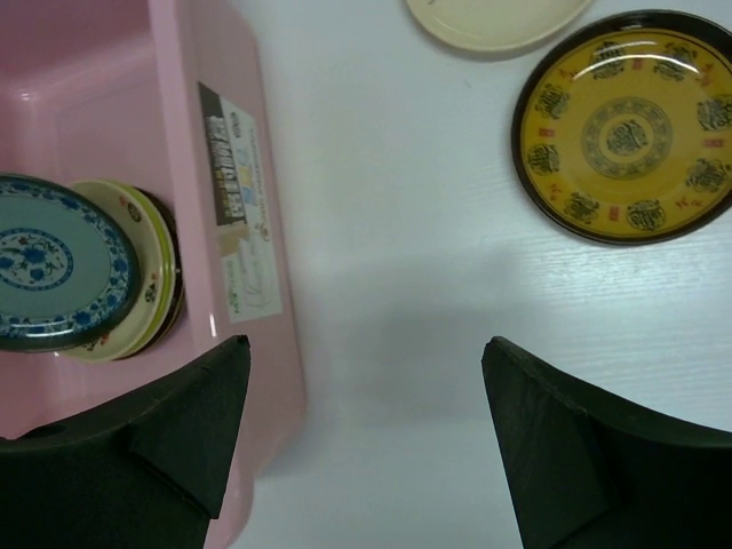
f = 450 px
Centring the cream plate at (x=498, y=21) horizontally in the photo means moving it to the left.
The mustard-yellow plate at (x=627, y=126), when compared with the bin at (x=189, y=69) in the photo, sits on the right.
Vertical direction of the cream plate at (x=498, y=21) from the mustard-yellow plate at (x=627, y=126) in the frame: up
